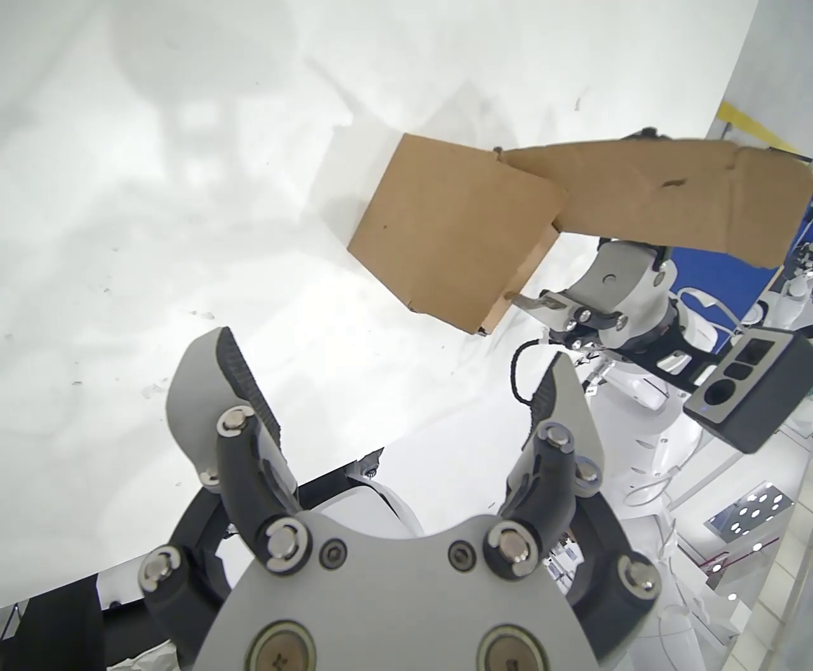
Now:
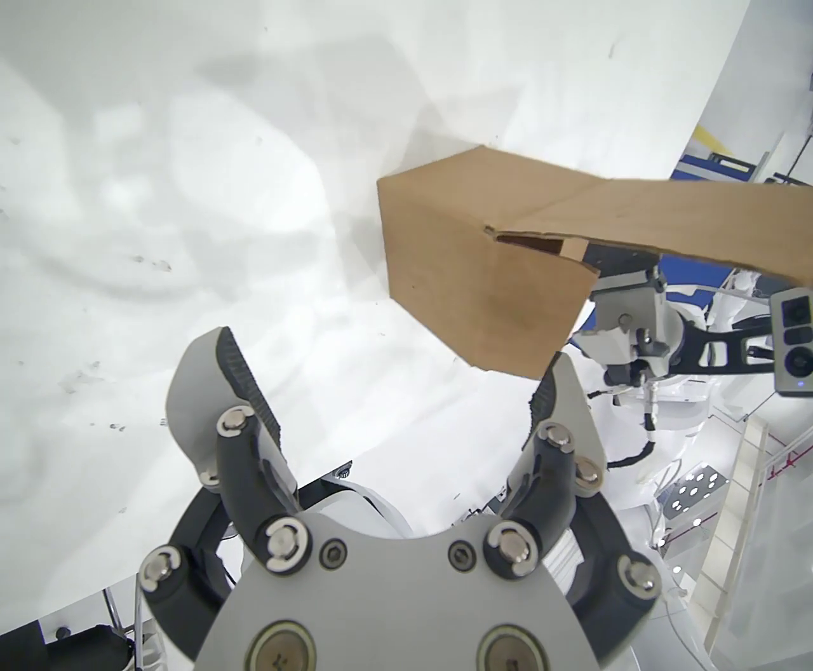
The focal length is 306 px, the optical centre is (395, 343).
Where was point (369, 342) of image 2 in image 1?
[376, 352]
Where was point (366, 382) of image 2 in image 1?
[376, 385]
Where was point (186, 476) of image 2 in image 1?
hidden
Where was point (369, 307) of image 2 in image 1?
[374, 325]
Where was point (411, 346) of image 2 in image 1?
[416, 355]
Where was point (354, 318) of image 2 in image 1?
[362, 333]
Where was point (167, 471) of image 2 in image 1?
hidden
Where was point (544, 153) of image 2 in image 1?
hidden
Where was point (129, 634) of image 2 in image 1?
hidden
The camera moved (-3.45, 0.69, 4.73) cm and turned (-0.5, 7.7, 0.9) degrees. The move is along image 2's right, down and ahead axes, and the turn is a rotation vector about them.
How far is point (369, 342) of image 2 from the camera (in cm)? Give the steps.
In image 1: (376, 352)
Lens distortion: small
Without the rotation = (376, 352) rotated by (0.5, -7.7, -0.9) degrees = (334, 350)
Disparity in x = 334 − 369 = -35 px
Pixels from centre = 334 − 395 = -61 px
Depth = (focal length × move right − pixels from centre × move ahead) ÷ disparity = (306 × (-3.45) − (-61) × 4.73) ÷ (-35) = (-1055.7 − (-288.53)) ÷ (-35) = -767.17 ÷ (-35) = 21.9 cm
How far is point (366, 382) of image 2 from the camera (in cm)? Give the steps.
In image 1: (376, 385)
Lens distortion: small
Without the rotation = (376, 385) rotated by (0.5, -7.7, -0.9) degrees = (335, 384)
Disparity in x = 335 − 366 = -31 px
Pixels from centre = 335 − 395 = -60 px
Depth = (focal length × move right − pixels from centre × move ahead) ÷ disparity = (306 × (-3.45) − (-60) × 4.73) ÷ (-31) = (-1055.7 − (-283.8)) ÷ (-31) = -771.9 ÷ (-31) = 24.9 cm
